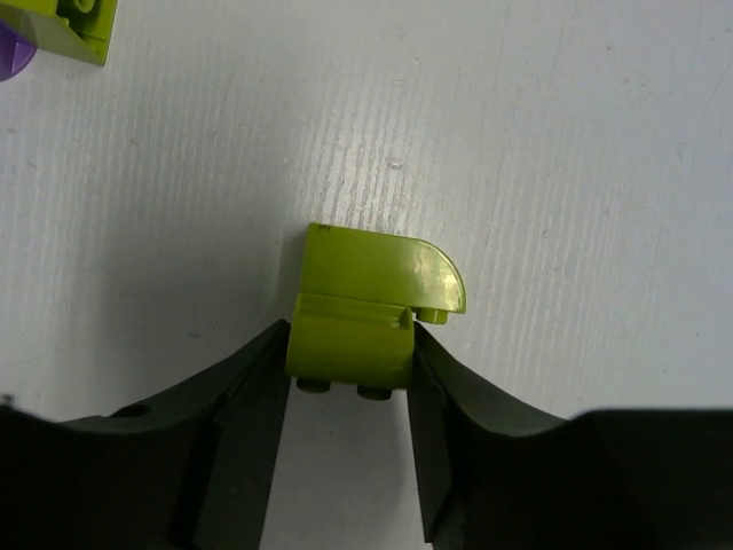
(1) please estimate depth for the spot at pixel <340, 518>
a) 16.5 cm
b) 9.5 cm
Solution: a) 16.5 cm
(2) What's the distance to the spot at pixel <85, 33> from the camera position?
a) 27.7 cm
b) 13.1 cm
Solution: b) 13.1 cm
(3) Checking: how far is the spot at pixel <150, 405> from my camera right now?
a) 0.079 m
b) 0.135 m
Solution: a) 0.079 m
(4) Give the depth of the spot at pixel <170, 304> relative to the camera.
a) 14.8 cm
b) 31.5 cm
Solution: a) 14.8 cm
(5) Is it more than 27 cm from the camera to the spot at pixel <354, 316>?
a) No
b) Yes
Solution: a) No
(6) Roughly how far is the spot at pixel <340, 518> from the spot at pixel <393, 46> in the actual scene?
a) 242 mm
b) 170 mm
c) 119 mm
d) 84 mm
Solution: b) 170 mm
